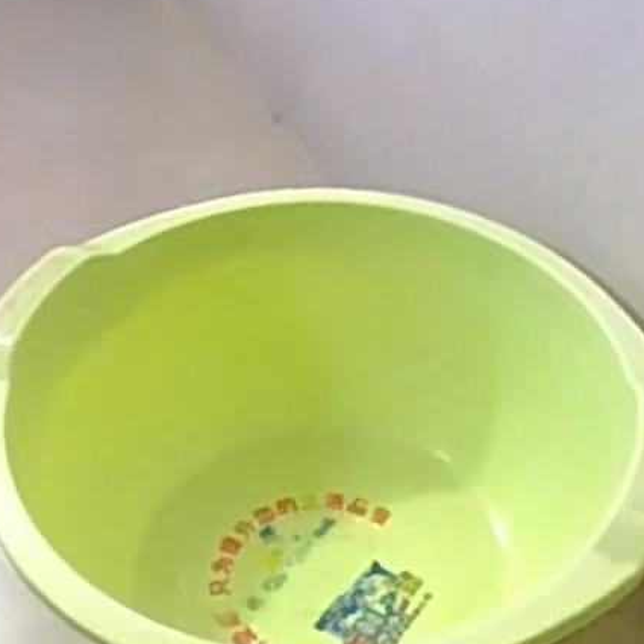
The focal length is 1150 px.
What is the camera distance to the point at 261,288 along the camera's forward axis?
2.787ft

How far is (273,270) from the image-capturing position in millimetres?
849

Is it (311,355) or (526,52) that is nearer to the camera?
(311,355)

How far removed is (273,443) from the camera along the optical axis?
2.883 feet

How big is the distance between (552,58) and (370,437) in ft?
1.904

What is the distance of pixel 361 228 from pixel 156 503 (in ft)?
0.842

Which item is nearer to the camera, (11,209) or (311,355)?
(311,355)

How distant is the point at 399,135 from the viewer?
1.344 m

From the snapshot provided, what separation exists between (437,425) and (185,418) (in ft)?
0.632

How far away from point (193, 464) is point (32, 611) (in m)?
0.159

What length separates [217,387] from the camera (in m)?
0.864

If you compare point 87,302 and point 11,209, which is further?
point 11,209

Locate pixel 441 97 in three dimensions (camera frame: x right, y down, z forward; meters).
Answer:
(0.135, -0.252, 1.292)

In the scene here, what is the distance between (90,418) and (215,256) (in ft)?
0.493

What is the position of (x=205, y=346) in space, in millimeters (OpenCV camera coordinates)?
(-87, 18, 853)

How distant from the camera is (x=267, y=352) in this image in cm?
86.5

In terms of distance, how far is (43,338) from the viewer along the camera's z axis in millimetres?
814

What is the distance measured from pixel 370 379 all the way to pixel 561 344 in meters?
0.148

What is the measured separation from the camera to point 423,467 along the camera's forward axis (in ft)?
2.886

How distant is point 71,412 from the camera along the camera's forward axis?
2.739ft

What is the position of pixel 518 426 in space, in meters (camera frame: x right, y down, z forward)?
(0.153, 0.081, 0.887)
